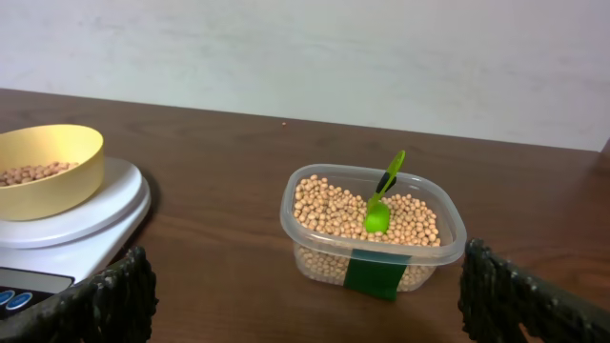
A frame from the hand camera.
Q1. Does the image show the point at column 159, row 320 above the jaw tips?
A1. no

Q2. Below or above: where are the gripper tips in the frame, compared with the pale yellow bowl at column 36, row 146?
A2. below

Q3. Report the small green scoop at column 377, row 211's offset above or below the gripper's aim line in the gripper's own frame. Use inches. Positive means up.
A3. -3.5

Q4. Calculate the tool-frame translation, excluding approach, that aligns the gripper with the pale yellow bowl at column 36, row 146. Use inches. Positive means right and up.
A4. -11.2, -1.6

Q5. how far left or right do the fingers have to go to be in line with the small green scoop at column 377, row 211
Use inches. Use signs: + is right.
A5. 2.8

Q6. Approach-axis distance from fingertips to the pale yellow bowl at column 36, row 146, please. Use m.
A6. 0.235

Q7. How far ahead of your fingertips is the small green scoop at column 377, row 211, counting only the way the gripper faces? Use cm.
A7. 18.3

